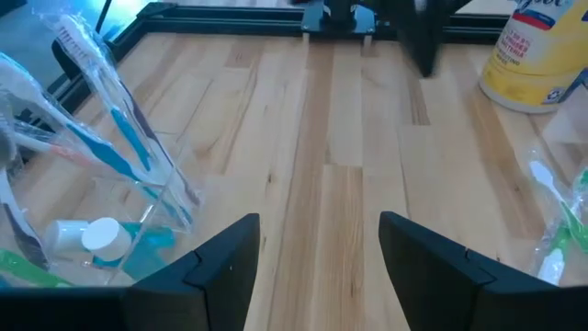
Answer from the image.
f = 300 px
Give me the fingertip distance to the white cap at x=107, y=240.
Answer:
16.1 cm
